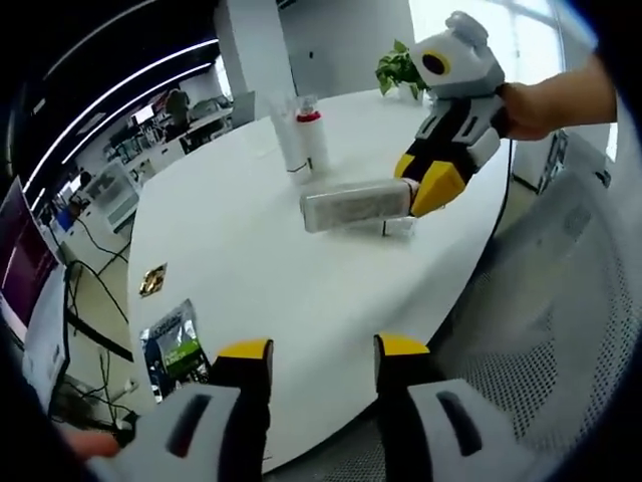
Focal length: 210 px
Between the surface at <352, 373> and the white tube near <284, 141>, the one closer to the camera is the surface at <352, 373>.
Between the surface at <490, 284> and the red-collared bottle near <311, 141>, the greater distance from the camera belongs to the red-collared bottle near <311, 141>.
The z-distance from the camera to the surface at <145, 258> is 34 centimetres.
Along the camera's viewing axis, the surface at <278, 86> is 233 centimetres out.
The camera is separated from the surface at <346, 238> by 29 centimetres.
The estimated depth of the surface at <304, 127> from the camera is 34 centimetres.
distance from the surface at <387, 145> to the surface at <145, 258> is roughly 64 centimetres
